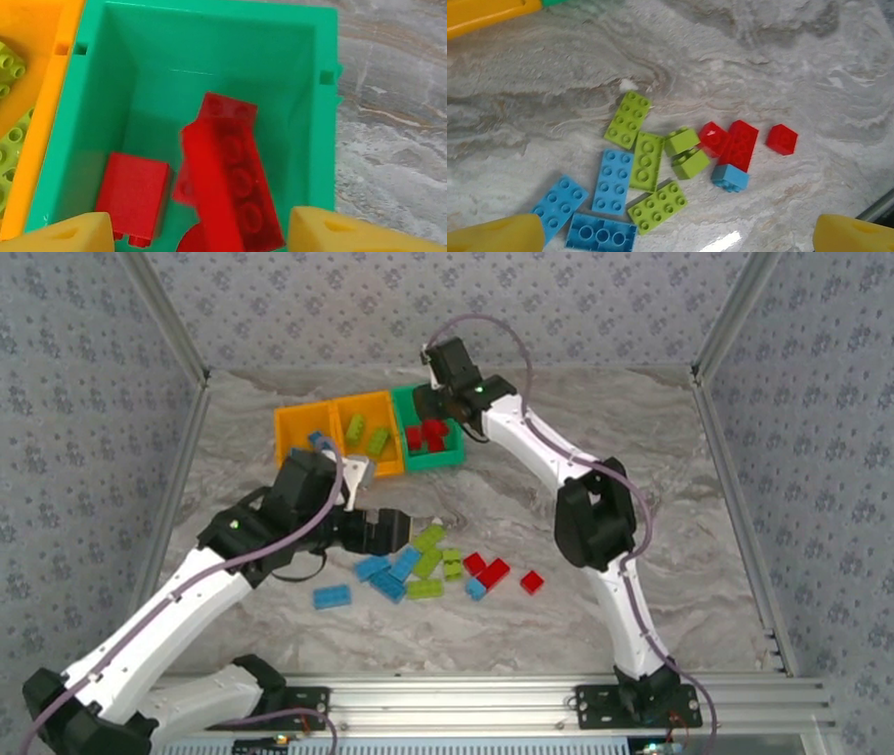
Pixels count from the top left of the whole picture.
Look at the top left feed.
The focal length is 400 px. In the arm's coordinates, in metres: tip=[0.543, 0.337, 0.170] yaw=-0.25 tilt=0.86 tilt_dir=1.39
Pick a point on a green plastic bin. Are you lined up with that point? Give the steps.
Green plastic bin: pixel (322, 107)
Going straight down, the gripper lands at: (217, 241)
Error right in the picture ≈ 0.048 m
Error up in the picture ≈ 0.050 m
Picture right, in the arm's axes = (cos(yaw), sin(yaw)) = (cos(-0.25), sin(-0.25)) = (0.969, -0.247)
Picture up, in the arm's axes = (-sin(yaw), cos(yaw)) = (0.247, 0.969)
Move = error right × picture right + error up × picture up = 0.048 × (0.969, -0.247) + 0.050 × (0.247, 0.969) = (0.059, 0.037) m
Target = tip + move = (0.543, 0.337) + (0.059, 0.037) = (0.602, 0.374) m
Length of the move = √(0.059² + 0.037²) = 0.070 m
Lined up (within 0.02 m)? 0.070 ≥ 0.02, so no
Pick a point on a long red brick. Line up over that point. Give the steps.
Long red brick: pixel (230, 184)
Going straight down, the gripper lands at: (217, 241)
Error right in the picture ≈ 0.007 m
Error up in the picture ≈ 0.025 m
Picture right, in the arm's axes = (cos(yaw), sin(yaw)) = (cos(-0.25), sin(-0.25)) = (0.969, -0.247)
Picture up, in the arm's axes = (-sin(yaw), cos(yaw)) = (0.247, 0.969)
Move = error right × picture right + error up × picture up = 0.007 × (0.969, -0.247) + 0.025 × (0.247, 0.969) = (0.013, 0.022) m
Target = tip + move = (0.543, 0.337) + (0.013, 0.022) = (0.556, 0.359) m
Length of the move = √(0.013² + 0.022²) = 0.026 m
Already lined up (within 0.02 m)? 0.026 ≥ 0.02, so no
